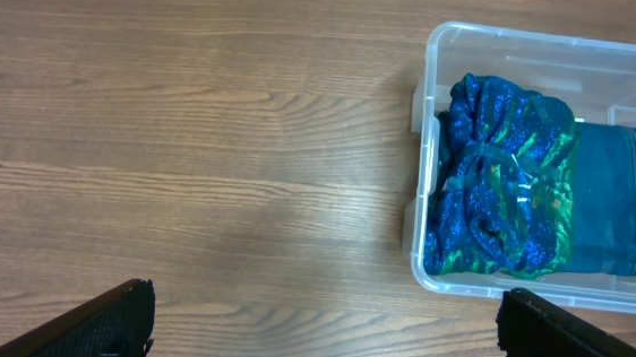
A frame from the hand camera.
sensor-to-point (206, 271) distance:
48 cm
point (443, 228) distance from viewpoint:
35 cm
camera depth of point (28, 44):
52 cm
